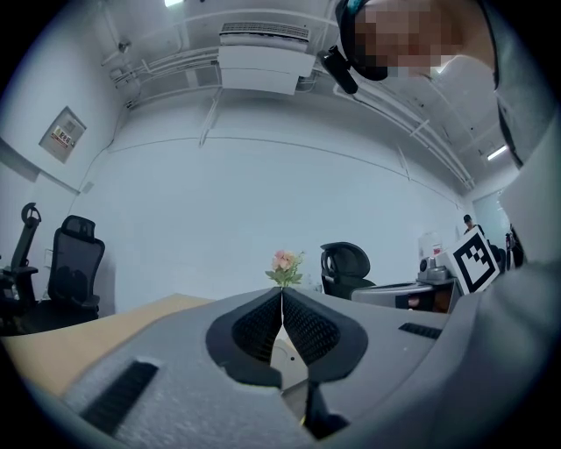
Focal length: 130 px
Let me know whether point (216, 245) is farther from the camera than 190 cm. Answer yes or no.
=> no
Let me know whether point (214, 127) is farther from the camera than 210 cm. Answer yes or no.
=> no
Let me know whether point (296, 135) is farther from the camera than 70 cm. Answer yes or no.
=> yes
